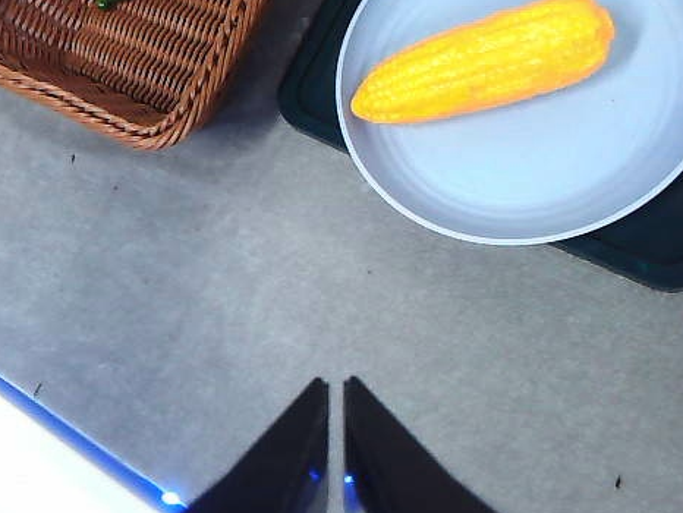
width of the orange-yellow corn in scene - 4.4 cm
the orange-yellow corn tip-to-tip length - 13.7 cm
distance the orange-yellow corn at [485, 57] to the brown wicker basket at [137, 52] - 24.2 cm
further back: the flat black tray or the brown wicker basket - the brown wicker basket
